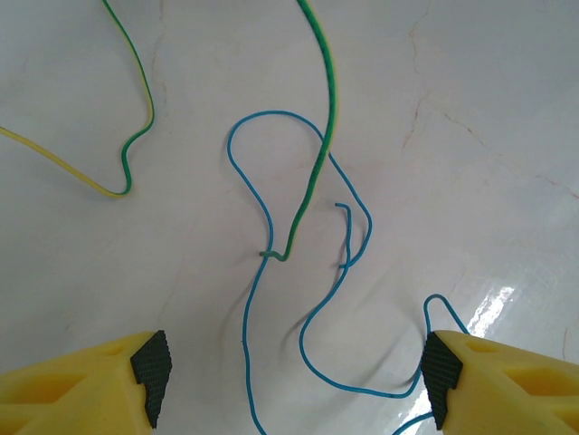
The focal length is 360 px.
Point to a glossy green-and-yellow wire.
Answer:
(332, 82)

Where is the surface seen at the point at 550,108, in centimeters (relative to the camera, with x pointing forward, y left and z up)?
(22.4, -16.6, 6.9)

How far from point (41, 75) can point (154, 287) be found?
0.148 meters

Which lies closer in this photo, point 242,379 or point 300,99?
point 242,379

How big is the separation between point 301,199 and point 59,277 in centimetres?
13.4

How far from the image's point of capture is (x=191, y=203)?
0.196 metres

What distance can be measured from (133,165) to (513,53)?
251mm

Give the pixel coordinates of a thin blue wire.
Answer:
(244, 331)

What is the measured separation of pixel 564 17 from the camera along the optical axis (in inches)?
9.55

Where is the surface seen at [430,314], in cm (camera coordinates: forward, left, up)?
(18.7, -7.4, -5.1)

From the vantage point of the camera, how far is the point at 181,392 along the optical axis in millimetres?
172

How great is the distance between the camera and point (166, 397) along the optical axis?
6.74 inches

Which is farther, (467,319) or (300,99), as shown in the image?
(300,99)

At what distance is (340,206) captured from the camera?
20.0 centimetres

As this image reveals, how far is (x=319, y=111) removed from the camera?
0.215 metres

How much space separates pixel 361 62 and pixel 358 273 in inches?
5.25

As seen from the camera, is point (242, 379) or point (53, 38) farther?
point (53, 38)

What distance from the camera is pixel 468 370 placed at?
72mm

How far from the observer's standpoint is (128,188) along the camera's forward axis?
0.196m
